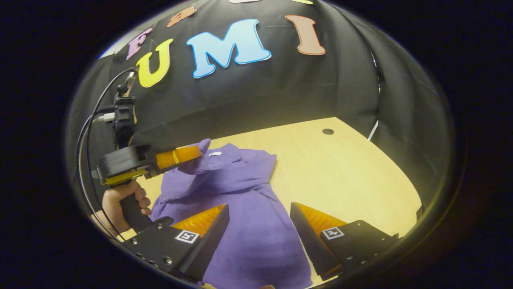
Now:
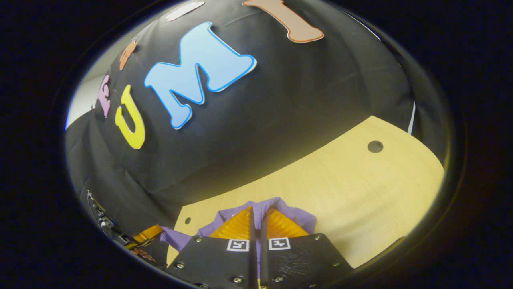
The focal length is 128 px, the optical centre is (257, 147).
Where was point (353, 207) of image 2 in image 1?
[300, 154]
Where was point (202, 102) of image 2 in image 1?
[225, 66]
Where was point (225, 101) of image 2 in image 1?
[240, 71]
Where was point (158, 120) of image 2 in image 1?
[181, 69]
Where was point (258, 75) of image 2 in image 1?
[266, 63]
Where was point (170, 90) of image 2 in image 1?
[206, 52]
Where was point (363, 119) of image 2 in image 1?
[327, 116]
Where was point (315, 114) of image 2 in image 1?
[291, 98]
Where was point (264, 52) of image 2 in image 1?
[277, 52]
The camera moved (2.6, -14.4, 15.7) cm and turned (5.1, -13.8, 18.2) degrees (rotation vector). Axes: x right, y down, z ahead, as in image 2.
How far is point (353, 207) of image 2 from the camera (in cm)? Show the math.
Match in image 1: (300, 154)
Lens distortion: too large to triangulate
Depth ≈ 18.5 cm
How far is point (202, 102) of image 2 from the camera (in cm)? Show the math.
Match in image 1: (225, 66)
Lens distortion: too large to triangulate
Depth ≈ 31.2 cm
